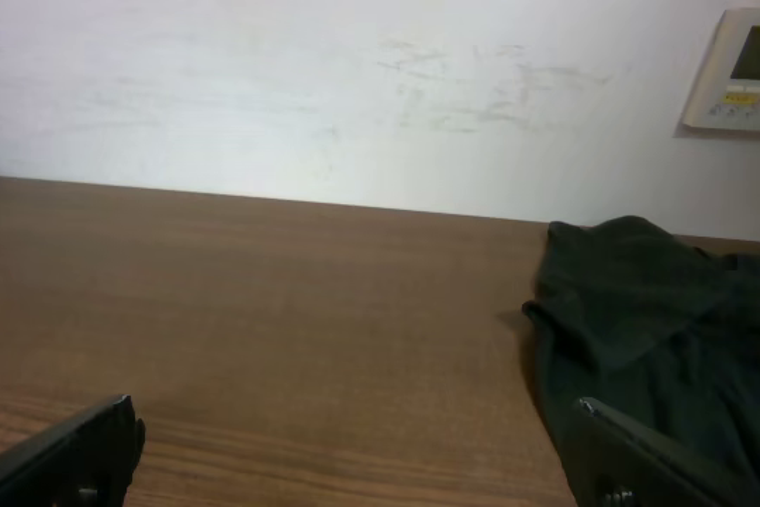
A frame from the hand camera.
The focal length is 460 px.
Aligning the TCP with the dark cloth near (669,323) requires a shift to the right.
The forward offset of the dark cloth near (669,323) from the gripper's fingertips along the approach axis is 0.27 meters.
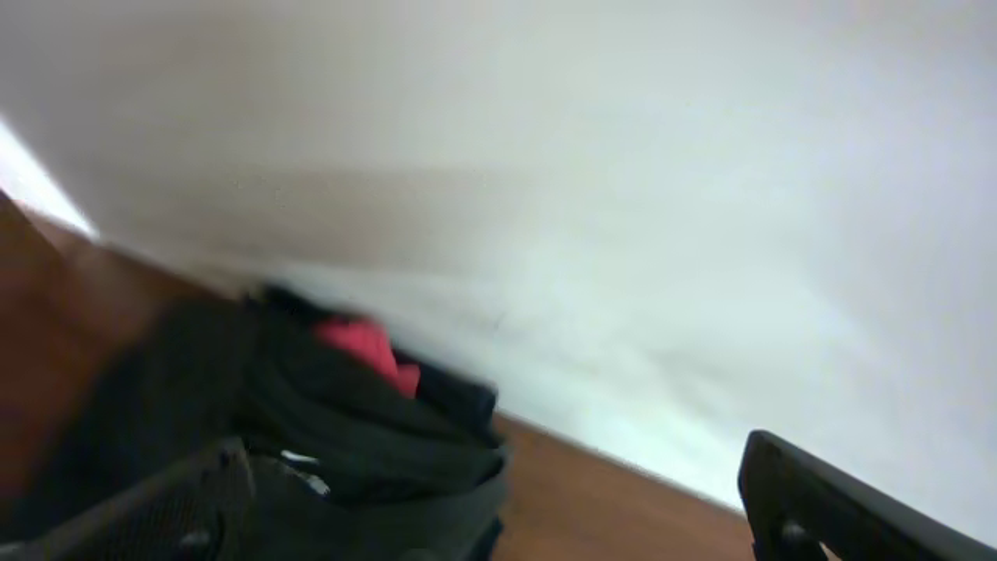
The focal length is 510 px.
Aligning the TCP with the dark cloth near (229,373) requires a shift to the left.
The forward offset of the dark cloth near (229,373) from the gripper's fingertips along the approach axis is 0.19 meters.
